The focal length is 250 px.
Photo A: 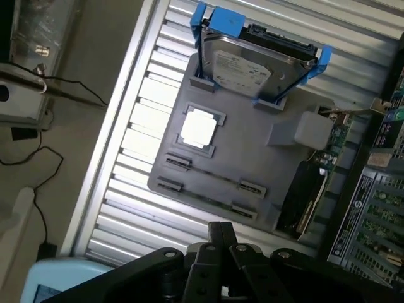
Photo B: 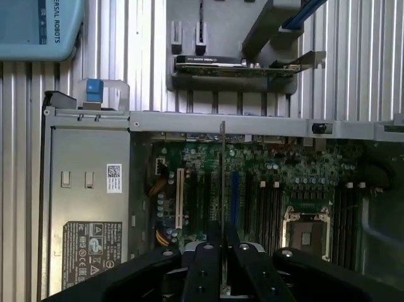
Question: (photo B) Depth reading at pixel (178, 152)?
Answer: 37 cm

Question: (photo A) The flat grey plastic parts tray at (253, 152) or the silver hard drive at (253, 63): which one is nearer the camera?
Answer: the silver hard drive

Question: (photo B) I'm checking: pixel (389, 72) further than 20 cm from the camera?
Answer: yes

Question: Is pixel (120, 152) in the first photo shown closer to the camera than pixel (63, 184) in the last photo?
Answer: no

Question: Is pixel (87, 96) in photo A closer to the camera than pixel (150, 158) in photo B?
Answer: no

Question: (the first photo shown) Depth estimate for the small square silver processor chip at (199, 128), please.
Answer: 34 cm

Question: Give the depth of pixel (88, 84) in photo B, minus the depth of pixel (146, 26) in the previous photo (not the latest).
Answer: -15 cm

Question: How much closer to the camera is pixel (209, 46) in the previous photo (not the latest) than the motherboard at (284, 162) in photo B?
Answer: 15 cm

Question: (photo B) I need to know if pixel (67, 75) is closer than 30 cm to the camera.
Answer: no

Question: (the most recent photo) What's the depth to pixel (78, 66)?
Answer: 37 cm

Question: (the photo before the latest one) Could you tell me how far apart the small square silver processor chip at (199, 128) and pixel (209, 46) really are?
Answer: 13 cm

